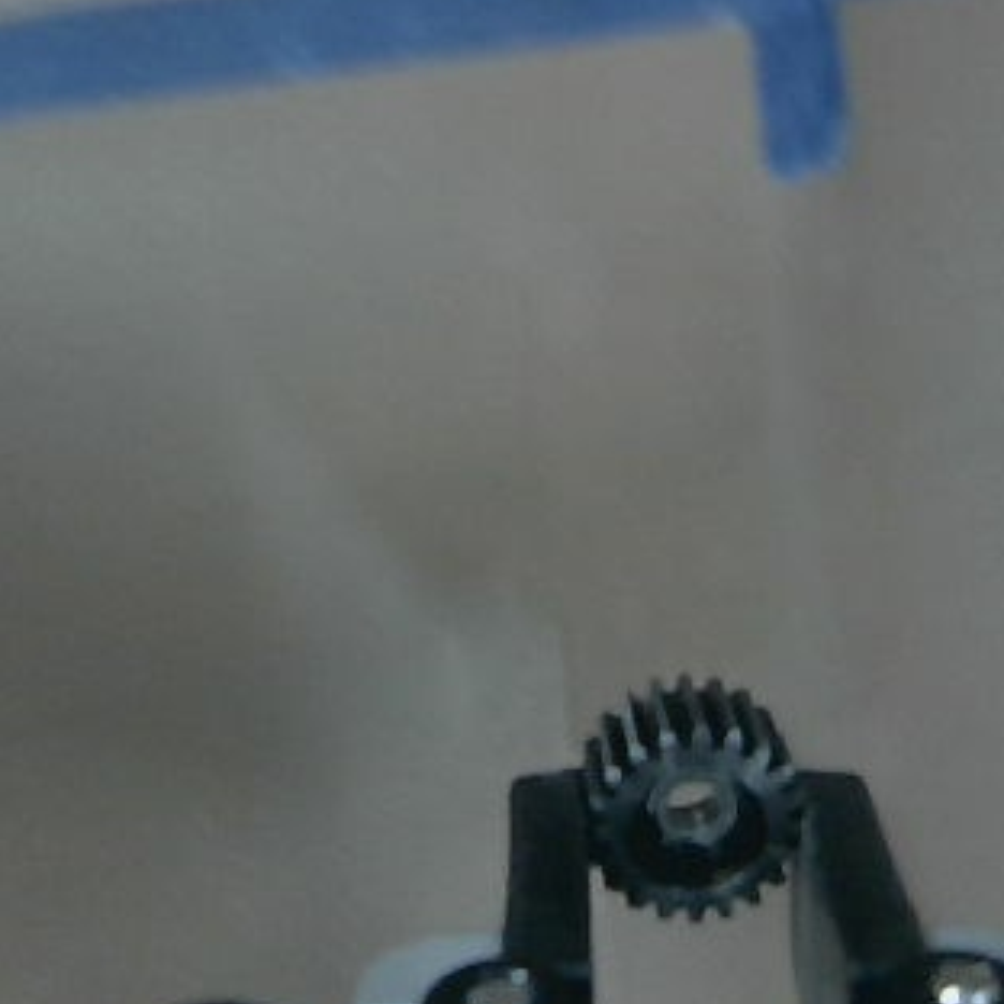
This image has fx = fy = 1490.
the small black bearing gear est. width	2.0 cm
